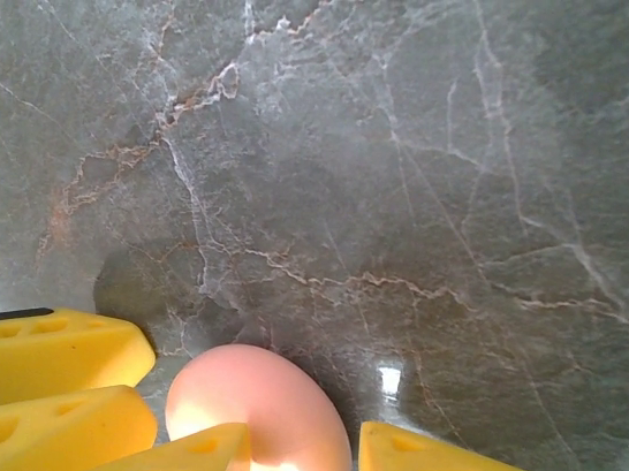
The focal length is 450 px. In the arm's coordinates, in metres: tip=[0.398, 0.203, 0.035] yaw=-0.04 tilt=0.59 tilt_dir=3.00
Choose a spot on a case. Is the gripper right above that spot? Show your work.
Case: pixel (277, 425)
Spot straight below the gripper: (305, 440)
Error right in the image ~ -0.006 m
Error up in the image ~ 0.003 m
Image right, in the arm's axes = (cos(yaw), sin(yaw)) = (cos(-0.04), sin(-0.04)) = (0.999, -0.040)
Image up, in the arm's axes = (-sin(yaw), cos(yaw)) = (0.040, 0.999)
Move = error right * image right + error up * image up = -0.006 * (0.999, -0.040) + 0.003 * (0.040, 0.999) = (-0.006, 0.003) m
New position = tip + move = (0.398, 0.203) + (-0.006, 0.003) = (0.392, 0.206) m
Length of the move = sqrt((-0.006)**2 + 0.003**2) = 0.007 m
Lined up (within 0.02 m)? 0.007 < 0.02, so yes
